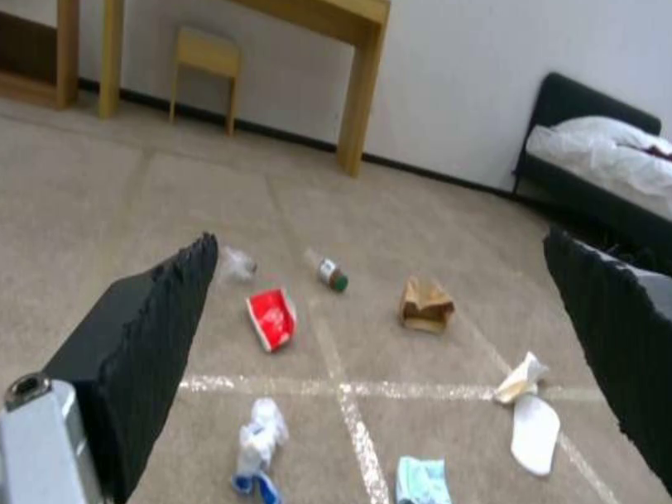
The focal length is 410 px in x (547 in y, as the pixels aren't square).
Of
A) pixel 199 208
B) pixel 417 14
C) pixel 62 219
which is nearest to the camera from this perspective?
pixel 62 219

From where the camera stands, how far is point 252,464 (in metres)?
0.656

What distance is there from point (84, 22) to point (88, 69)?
18.6 cm

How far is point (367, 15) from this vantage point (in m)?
2.223

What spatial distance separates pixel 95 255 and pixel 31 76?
144.3 centimetres

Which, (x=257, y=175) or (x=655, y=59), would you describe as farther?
(x=655, y=59)

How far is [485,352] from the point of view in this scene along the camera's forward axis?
3.997ft

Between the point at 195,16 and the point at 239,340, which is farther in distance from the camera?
the point at 195,16

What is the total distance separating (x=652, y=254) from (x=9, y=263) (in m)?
3.011

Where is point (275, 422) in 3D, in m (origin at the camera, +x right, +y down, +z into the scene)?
(-0.107, 0.229, 0.724)

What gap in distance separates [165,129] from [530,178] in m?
2.719

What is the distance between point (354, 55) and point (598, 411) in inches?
83.28

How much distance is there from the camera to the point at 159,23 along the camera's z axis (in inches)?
93.63

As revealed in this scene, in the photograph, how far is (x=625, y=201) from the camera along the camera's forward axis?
8.165ft

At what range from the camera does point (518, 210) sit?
3.066 meters

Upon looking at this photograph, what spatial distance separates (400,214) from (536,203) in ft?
6.124

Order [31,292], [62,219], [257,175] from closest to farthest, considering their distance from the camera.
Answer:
1. [31,292]
2. [62,219]
3. [257,175]

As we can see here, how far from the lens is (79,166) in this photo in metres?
1.494

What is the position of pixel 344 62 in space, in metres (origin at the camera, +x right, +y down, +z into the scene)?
(0.063, -0.968, 2.736)

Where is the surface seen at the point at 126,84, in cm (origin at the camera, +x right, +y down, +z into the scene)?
(-123.8, -74.6, 241.9)

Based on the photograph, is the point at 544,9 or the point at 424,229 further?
the point at 544,9

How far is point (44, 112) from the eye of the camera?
6.065 feet

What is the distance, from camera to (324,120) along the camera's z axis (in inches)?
110.68
